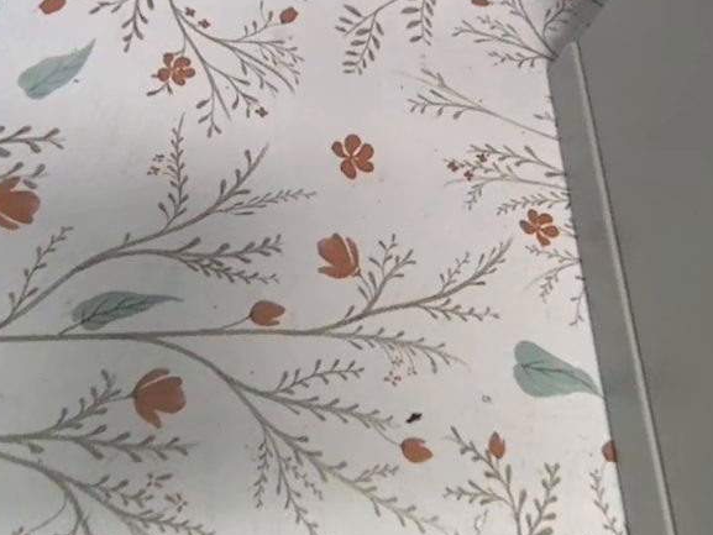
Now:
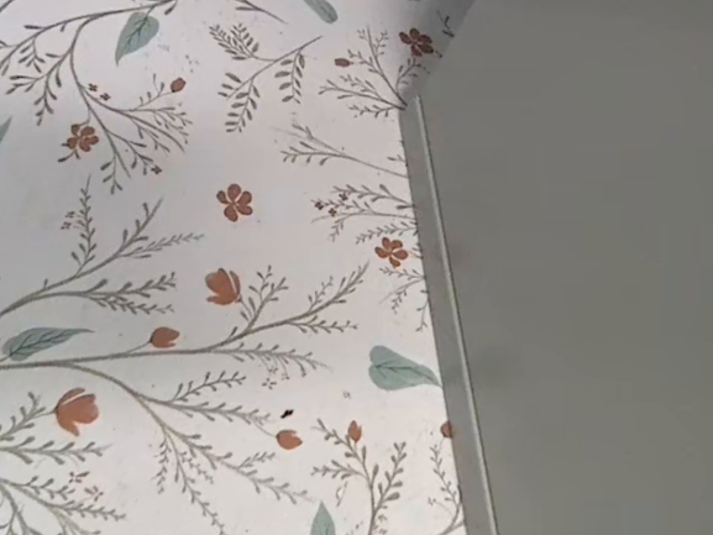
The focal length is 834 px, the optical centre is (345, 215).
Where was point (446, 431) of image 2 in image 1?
[609, 453]
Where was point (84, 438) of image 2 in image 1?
[167, 431]
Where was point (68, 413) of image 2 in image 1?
[149, 398]
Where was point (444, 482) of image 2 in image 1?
[607, 518]
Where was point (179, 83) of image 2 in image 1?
[290, 13]
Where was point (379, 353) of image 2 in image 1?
[526, 350]
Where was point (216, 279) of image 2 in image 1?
[330, 247]
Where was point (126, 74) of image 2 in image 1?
[229, 0]
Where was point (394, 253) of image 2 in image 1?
[543, 229]
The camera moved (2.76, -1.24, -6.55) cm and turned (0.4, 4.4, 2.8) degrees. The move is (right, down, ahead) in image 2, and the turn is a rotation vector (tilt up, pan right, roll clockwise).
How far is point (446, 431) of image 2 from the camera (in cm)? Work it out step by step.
Same point in image 1: (609, 453)
Lens distortion: small, but non-square pixels can throw off triangulation
Depth ~ 34.9 cm
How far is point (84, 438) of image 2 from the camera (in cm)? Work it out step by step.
Same point in image 1: (167, 431)
Lens distortion: small, but non-square pixels can throw off triangulation
Depth ~ 30.4 cm
